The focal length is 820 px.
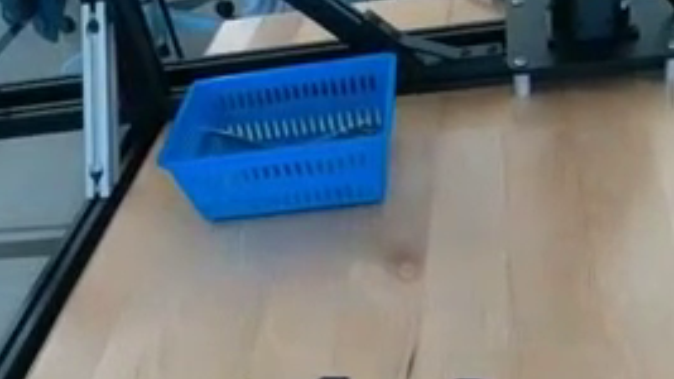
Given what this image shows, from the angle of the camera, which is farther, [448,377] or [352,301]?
[352,301]

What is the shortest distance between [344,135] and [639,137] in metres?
0.206

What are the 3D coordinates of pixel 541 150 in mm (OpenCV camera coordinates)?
(138, -25, 561)

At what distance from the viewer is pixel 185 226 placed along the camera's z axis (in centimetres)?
57.3

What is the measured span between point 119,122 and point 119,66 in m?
0.047

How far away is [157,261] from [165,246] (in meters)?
0.018

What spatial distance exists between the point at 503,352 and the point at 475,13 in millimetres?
412

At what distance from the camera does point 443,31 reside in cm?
70.0

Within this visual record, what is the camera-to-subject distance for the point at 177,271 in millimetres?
532

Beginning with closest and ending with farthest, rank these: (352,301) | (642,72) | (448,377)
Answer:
(448,377)
(352,301)
(642,72)

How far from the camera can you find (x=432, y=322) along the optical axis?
17.63 inches

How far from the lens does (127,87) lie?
0.689 metres

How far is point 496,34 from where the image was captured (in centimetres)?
68.7

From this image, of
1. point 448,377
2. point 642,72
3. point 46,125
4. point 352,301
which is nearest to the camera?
point 448,377

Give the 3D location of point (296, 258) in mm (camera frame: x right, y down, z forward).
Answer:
(-26, 45, 518)

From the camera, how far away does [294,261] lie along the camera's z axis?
1.692ft

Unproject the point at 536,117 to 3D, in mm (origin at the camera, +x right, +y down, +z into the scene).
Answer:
(143, -50, 599)

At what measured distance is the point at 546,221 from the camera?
499mm

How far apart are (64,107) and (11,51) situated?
284.7 cm

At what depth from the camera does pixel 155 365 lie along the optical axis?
463mm

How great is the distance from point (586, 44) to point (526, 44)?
45 mm

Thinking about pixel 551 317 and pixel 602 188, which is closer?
pixel 551 317
